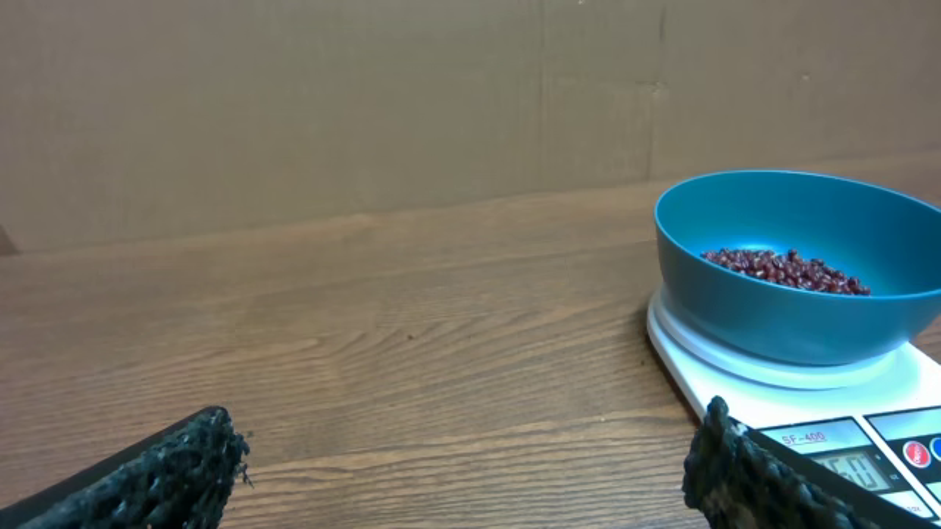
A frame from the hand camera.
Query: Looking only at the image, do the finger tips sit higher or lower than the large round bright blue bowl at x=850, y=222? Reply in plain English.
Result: In the image, the finger tips appear lower than the large round bright blue bowl at x=850, y=222.
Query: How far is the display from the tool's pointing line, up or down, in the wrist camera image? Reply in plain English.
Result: 12.5cm down relative to the gripper axis.
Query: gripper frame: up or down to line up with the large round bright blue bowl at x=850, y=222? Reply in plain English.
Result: Move the gripper down.
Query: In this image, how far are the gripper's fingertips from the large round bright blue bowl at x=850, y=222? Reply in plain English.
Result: 36.0cm, roughly.
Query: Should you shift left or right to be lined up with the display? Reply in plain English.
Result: Confirmed: right.
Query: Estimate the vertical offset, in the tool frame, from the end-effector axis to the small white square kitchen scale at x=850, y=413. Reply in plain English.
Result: You'd move 11.7cm down.
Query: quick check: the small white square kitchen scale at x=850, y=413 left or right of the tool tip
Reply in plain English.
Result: Right for the small white square kitchen scale.
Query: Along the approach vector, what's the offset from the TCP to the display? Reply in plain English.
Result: 10.2cm.
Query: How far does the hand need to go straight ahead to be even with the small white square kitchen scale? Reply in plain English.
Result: Close to 13.0cm.
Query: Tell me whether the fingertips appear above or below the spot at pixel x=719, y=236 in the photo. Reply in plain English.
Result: In the photo, the fingertips are below the spot at pixel x=719, y=236.
